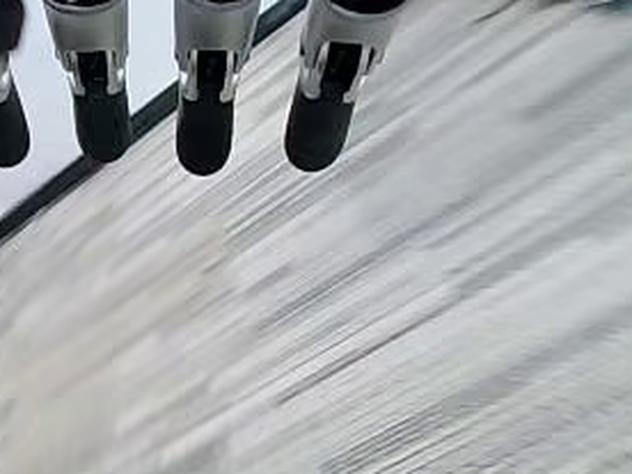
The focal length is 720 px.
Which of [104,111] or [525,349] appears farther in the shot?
[525,349]

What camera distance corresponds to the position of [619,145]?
0.866 meters

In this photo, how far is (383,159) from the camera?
102.3cm

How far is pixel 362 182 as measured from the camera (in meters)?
1.014

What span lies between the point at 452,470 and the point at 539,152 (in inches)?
15.15

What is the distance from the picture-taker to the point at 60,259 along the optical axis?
4.226 ft

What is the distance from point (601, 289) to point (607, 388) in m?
0.105

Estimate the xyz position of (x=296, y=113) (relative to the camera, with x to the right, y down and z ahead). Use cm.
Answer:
(-0.5, -2.7, 16.5)

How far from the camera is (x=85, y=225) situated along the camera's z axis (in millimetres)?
1309

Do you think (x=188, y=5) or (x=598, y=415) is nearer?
(x=188, y=5)

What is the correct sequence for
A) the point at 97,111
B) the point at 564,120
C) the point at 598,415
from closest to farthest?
the point at 97,111, the point at 598,415, the point at 564,120

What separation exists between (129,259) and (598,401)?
73.7 centimetres

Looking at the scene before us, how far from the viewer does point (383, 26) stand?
0.140 m

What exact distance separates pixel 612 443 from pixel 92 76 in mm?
620

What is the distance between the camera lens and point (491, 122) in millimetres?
973

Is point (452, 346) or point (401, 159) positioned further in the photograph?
point (401, 159)

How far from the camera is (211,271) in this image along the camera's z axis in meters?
1.059

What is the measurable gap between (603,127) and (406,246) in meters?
0.232

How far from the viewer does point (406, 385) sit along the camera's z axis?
31.25 inches

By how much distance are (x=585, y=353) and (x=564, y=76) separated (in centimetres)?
37.2

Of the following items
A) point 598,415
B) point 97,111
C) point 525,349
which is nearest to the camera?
point 97,111

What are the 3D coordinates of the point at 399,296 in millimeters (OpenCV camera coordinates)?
(92, 70, 871)

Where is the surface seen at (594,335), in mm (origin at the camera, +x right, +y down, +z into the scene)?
(249, 94, 739)
